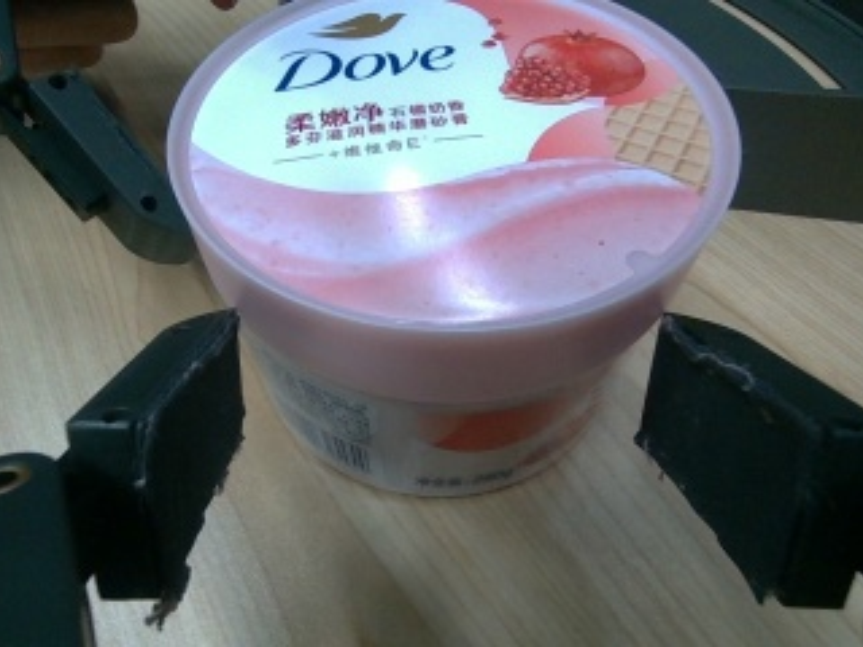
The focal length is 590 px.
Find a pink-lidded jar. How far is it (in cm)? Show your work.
Pixel: (454, 163)
Edges: (200, 248), (699, 248)
Apparent size = 699 - 200 = 499 px
True size ≈ 6.6 cm
Depth = focal length · true size / apparent size = 590 · 6.6 / 499 = 7.8 cm
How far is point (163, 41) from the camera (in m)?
0.25
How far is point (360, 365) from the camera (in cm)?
7.8
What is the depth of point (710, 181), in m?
0.08
